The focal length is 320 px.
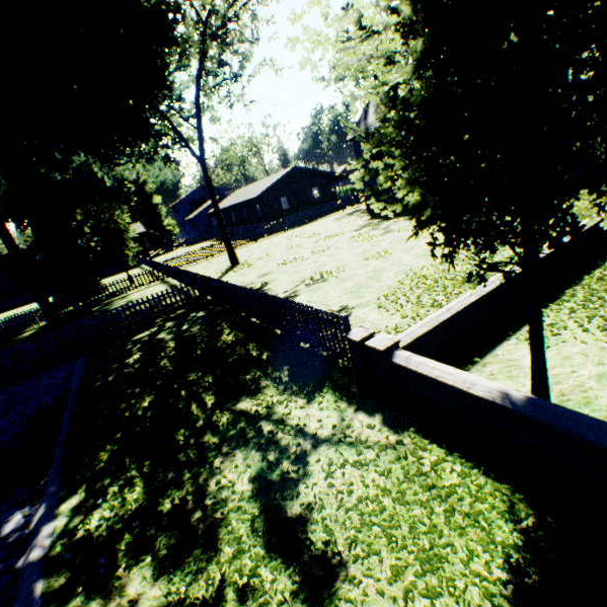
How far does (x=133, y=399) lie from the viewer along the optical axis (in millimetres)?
8383

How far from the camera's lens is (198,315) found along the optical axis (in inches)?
556

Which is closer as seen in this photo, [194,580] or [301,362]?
[194,580]

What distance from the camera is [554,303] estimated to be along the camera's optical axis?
7265mm

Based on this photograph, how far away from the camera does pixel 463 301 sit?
677 cm

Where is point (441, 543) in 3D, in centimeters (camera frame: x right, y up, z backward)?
(143, -251, -344)

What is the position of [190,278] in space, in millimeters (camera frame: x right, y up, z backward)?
(-6786, 1511, -19140)

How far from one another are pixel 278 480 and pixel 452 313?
4452mm

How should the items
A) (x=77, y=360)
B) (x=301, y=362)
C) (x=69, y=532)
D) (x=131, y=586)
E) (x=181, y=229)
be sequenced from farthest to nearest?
(x=181, y=229) > (x=77, y=360) > (x=301, y=362) > (x=69, y=532) > (x=131, y=586)

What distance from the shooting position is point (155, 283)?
26.5 m

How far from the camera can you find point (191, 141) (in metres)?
21.0

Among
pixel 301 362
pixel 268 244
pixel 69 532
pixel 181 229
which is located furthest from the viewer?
pixel 181 229

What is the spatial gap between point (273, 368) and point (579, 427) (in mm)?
5804

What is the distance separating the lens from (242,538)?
4104 mm

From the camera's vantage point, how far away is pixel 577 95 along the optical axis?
3.41 meters

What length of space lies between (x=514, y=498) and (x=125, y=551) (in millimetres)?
4969

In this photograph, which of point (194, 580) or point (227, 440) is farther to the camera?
point (227, 440)

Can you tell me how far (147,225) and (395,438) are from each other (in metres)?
61.2

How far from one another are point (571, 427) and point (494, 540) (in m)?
1.41

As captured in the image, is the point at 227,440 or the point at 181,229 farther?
the point at 181,229

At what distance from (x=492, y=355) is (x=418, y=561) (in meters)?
4.08

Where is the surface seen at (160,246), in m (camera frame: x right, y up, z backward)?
(-26.51, 10.51, -59.27)

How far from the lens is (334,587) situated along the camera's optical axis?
3368 millimetres
